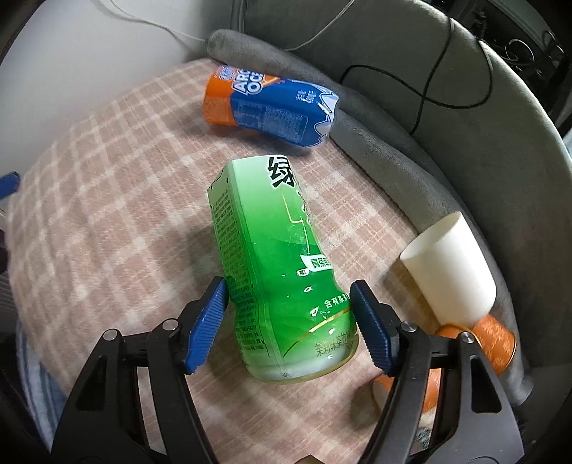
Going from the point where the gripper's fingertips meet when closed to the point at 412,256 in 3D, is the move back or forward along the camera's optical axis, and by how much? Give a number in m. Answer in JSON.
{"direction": "forward", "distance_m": 0.034}

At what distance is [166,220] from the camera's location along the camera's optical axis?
0.546 feet

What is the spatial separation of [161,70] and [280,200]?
0.400 metres

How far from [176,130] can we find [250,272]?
197 mm

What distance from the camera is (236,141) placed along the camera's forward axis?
211 mm

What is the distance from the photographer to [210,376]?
127 mm

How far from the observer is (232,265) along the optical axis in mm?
107

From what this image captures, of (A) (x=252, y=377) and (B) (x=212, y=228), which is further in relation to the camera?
(B) (x=212, y=228)

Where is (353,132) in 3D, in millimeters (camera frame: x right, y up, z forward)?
(70, 98, 212)

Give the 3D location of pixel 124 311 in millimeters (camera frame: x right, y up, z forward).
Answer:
(-127, -68, 128)

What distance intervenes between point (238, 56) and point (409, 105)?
0.237 meters

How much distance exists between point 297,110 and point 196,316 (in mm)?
170

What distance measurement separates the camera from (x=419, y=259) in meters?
0.154

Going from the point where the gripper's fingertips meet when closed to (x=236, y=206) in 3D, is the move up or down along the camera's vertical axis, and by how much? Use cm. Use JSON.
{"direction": "up", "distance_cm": 4.5}

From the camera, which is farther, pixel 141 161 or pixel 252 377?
pixel 141 161

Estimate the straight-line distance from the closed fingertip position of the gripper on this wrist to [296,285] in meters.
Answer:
0.038

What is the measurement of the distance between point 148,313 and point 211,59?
377 mm

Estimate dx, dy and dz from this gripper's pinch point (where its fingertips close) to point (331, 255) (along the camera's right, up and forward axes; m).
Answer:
(0.037, 0.011, 0.056)

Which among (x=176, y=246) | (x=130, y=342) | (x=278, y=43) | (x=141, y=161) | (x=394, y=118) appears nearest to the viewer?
(x=130, y=342)

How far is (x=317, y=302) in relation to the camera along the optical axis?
90mm

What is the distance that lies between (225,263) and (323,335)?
6.2cm

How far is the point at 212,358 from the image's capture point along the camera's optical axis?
133mm

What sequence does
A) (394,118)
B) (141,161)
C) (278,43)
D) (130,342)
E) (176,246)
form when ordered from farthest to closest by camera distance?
1. (278,43)
2. (394,118)
3. (141,161)
4. (176,246)
5. (130,342)

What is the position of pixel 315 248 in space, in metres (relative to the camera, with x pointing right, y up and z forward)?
(0.014, -0.011, 0.105)

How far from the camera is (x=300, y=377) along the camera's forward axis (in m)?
0.076

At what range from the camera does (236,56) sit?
0.794ft

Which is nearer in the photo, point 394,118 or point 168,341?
point 168,341
